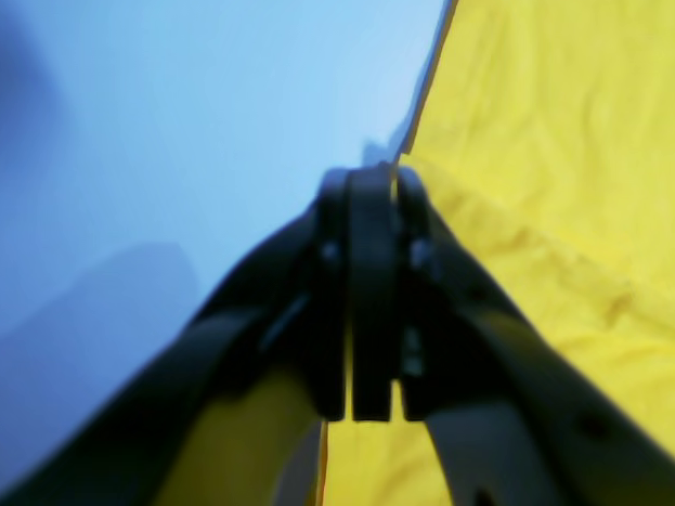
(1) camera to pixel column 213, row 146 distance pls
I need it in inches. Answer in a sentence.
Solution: Judging by eye, pixel column 213, row 146 is 8.7 inches from the camera.
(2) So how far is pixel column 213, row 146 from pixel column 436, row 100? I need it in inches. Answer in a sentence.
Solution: In the real scene, pixel column 213, row 146 and pixel column 436, row 100 are separated by 3.4 inches, point to point.
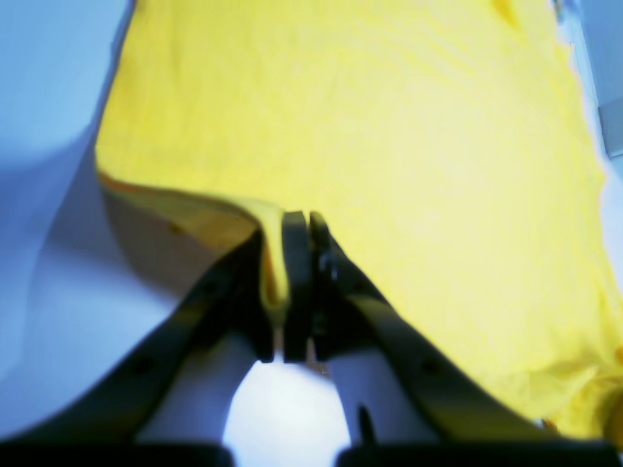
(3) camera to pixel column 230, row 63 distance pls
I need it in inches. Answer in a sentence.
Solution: Judging by eye, pixel column 230, row 63 is 9.2 inches from the camera.
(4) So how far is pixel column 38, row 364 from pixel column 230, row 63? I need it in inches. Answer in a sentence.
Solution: In the real scene, pixel column 38, row 364 and pixel column 230, row 63 are separated by 8.0 inches, point to point.
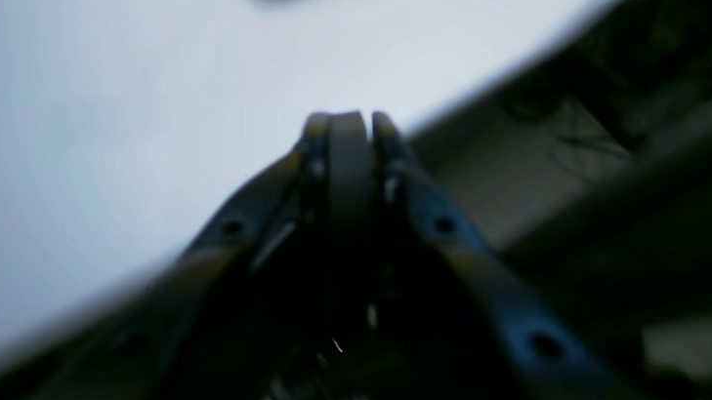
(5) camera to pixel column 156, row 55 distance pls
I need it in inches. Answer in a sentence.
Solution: Judging by eye, pixel column 156, row 55 is 7.5 inches from the camera.
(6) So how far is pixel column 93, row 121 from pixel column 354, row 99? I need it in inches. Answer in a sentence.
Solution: In the real scene, pixel column 93, row 121 and pixel column 354, row 99 are separated by 3.6 inches, point to point.
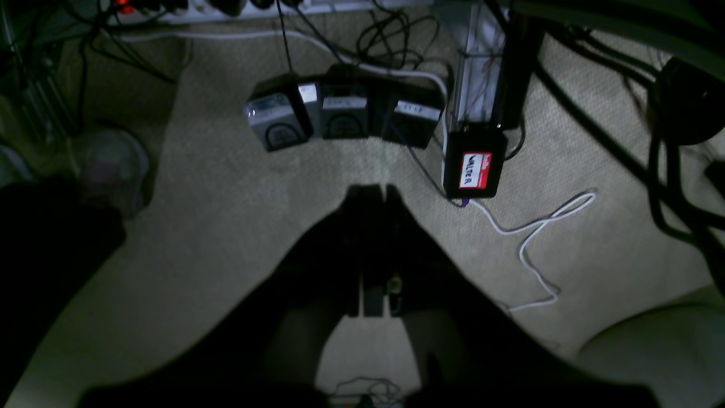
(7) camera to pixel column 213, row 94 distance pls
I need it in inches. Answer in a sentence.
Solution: Judging by eye, pixel column 213, row 94 is 22.2 inches from the camera.
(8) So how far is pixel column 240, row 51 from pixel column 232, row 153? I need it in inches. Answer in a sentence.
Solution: In the real scene, pixel column 240, row 51 and pixel column 232, row 153 are separated by 8.0 inches, point to point.
